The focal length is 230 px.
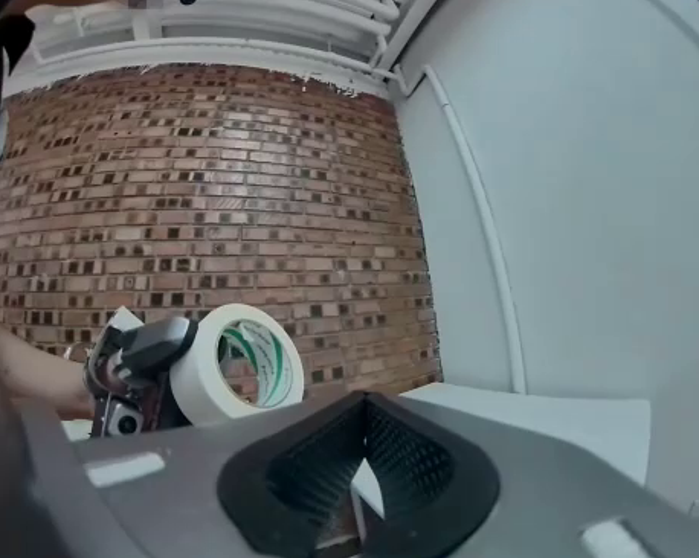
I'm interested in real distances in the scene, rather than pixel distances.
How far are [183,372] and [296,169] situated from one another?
98.9 cm

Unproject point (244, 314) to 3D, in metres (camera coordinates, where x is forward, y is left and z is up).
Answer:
(0.190, 0.090, -0.031)

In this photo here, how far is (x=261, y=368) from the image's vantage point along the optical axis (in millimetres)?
210

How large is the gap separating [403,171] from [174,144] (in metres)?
1.116

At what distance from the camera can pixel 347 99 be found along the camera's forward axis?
1171 millimetres

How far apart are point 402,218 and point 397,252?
0.186 metres

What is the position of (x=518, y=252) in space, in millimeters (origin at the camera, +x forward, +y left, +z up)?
(658, -563, 92)

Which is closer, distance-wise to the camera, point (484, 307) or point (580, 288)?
point (580, 288)

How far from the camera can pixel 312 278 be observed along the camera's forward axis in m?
0.879

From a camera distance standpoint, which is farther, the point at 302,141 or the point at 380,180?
the point at 380,180

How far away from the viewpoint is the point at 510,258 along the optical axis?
0.686 metres

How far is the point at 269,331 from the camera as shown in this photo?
0.203 metres

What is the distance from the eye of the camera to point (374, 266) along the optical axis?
988 mm

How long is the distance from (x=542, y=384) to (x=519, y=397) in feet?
0.278

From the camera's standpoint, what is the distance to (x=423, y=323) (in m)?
1.017

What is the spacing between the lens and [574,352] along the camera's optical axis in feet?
1.552

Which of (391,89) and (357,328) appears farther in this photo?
(391,89)

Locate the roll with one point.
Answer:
(228, 360)
